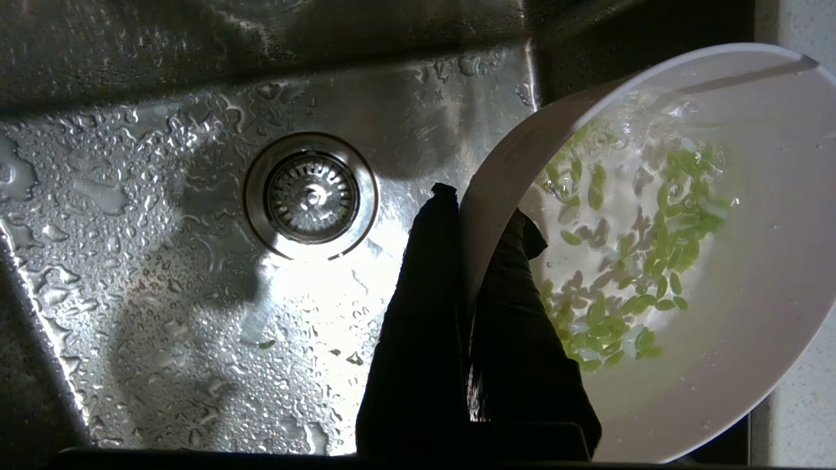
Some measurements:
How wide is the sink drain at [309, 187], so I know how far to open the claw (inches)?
approx. 4.5 in
